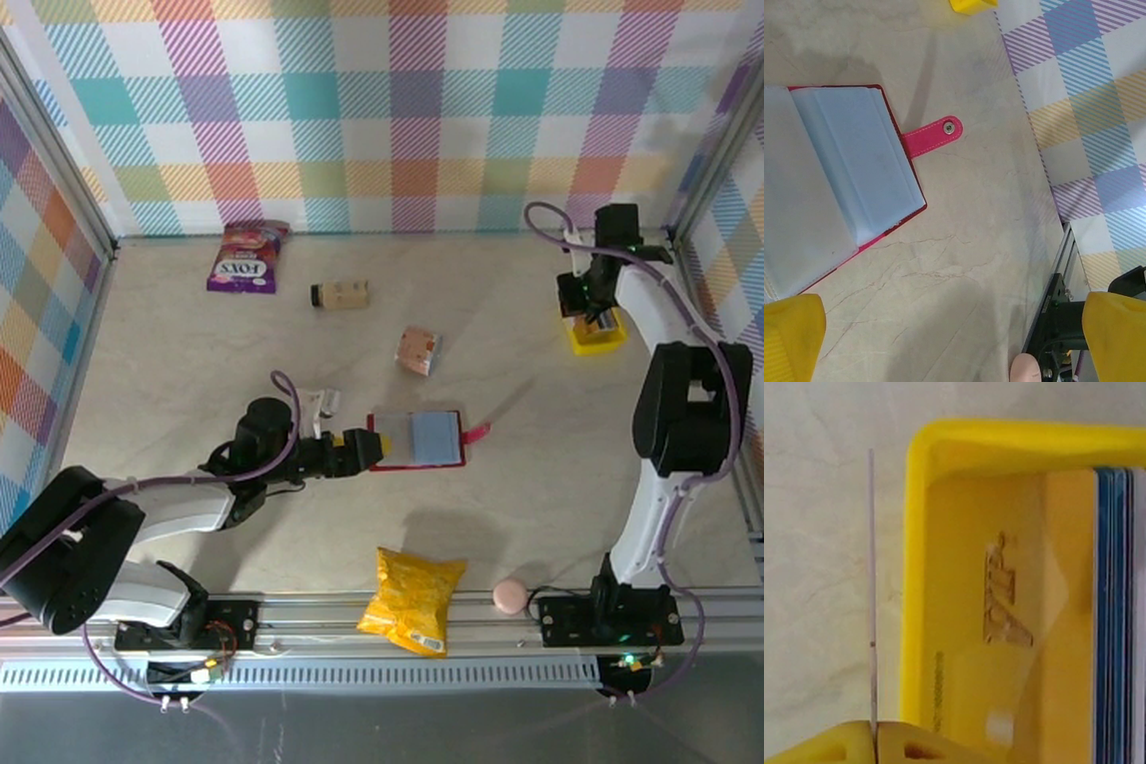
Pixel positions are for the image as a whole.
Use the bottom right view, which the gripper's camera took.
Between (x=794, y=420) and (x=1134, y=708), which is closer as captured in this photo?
(x=1134, y=708)

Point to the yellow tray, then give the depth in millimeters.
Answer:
(1072, 435), 167 millimeters

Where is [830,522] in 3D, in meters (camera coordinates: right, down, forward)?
(-0.041, -0.016, 0.193)

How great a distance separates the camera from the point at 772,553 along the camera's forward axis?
0.19m

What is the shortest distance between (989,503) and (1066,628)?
0.04 m

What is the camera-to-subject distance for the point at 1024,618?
173mm

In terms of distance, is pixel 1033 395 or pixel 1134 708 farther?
pixel 1033 395

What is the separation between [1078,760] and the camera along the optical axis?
167 millimetres

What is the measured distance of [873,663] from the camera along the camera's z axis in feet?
0.62

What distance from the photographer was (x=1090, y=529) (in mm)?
166

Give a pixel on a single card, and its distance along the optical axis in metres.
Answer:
[873, 595], 0.194 metres

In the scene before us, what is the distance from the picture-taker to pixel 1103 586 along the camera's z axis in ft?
0.55

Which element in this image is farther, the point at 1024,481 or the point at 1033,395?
the point at 1033,395

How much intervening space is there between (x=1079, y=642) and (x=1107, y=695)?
0.050 ft

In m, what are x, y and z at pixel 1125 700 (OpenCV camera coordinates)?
(0.045, 0.033, 0.168)

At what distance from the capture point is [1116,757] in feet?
0.55

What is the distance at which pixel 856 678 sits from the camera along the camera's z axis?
0.638 ft

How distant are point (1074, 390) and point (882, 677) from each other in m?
0.12

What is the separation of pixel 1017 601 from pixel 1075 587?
0.02 m
